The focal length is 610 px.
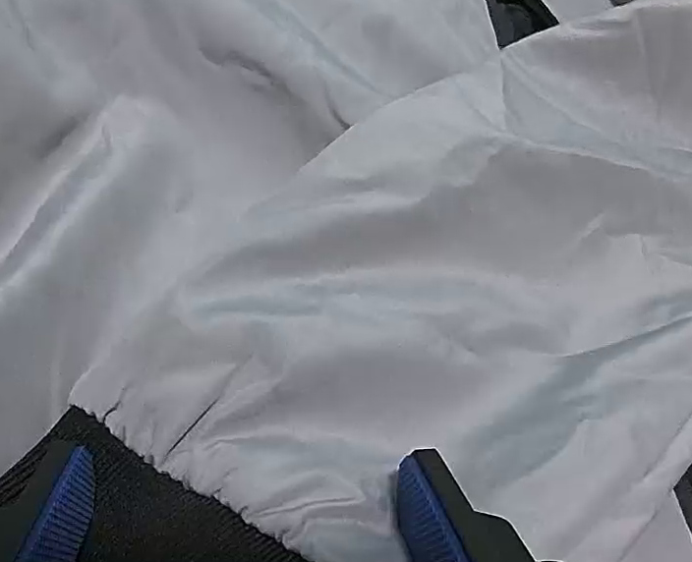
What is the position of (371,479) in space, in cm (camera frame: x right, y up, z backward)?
(0.6, -4.1, -12.2)

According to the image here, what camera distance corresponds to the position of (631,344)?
172 millimetres

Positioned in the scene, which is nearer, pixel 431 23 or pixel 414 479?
pixel 414 479

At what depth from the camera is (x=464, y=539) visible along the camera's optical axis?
0.089m

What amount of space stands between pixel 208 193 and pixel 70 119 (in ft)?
0.150

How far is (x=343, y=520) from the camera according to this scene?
11.4 centimetres

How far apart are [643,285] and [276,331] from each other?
131 millimetres

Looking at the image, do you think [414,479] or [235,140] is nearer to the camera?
[414,479]

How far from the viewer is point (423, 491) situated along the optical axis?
0.105 metres

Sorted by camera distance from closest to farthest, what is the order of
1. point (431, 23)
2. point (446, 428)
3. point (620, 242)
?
point (446, 428) → point (620, 242) → point (431, 23)

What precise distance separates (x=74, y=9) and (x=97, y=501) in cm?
14.6

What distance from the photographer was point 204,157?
0.552 feet

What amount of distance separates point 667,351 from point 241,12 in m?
0.176

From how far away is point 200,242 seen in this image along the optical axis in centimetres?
15.3

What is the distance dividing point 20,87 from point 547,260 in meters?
0.160

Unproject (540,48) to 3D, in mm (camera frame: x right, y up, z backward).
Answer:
(78, 89, -216)

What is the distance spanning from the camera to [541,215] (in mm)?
183

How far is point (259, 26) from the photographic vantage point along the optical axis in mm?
186

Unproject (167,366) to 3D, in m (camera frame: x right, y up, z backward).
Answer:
(-0.037, -0.018, -0.124)

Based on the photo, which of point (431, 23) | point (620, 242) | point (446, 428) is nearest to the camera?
point (446, 428)

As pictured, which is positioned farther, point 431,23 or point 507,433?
point 431,23

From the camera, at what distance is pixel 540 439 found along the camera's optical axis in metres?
0.143

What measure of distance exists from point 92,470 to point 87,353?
0.101 feet
